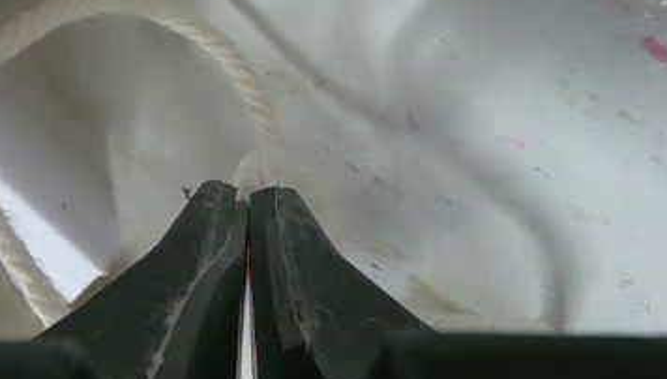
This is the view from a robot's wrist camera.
Which is farther away in this picture, point (283, 272) or point (192, 167)? Answer in JSON. Answer: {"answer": "point (192, 167)"}
Point (345, 235) is how far from the camera (mm)? Answer in JSON. Answer: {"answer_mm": 267}
What's the depth to point (349, 233) (mm)? Answer in JSON. Answer: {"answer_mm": 264}
